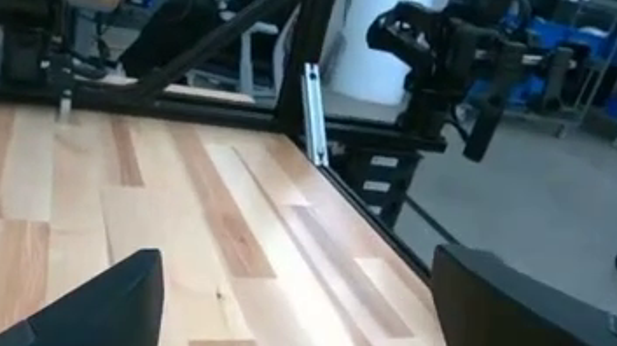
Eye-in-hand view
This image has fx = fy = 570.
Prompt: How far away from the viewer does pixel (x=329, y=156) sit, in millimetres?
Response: 927 mm

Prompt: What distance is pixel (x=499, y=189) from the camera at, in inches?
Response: 128 in

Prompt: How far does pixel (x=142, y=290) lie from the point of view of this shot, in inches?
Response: 3 in

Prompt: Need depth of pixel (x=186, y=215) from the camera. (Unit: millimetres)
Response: 517 mm

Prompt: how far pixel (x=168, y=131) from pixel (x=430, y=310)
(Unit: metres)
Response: 0.40 m

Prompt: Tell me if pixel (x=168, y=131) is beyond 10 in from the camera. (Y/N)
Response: Y

